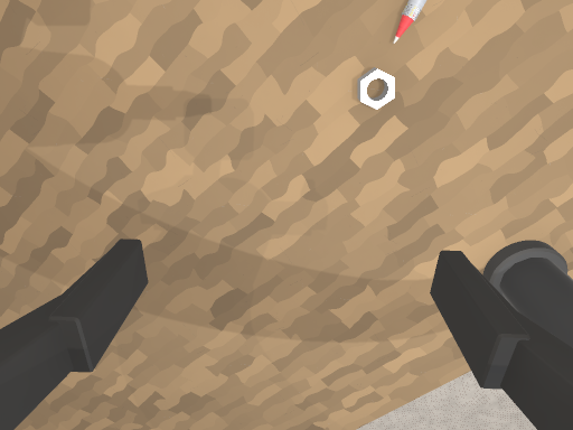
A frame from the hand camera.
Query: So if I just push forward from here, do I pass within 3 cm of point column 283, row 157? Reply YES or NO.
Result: NO
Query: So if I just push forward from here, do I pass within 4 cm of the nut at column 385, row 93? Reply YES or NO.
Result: NO
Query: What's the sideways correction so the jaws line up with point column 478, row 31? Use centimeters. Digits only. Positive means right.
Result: +16.8
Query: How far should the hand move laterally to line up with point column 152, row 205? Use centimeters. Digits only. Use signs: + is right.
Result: -16.5
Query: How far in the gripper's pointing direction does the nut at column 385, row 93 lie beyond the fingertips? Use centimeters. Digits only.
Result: 28.0
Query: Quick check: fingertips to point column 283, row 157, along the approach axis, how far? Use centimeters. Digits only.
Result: 29.3
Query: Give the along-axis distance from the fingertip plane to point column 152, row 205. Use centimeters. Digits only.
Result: 29.5
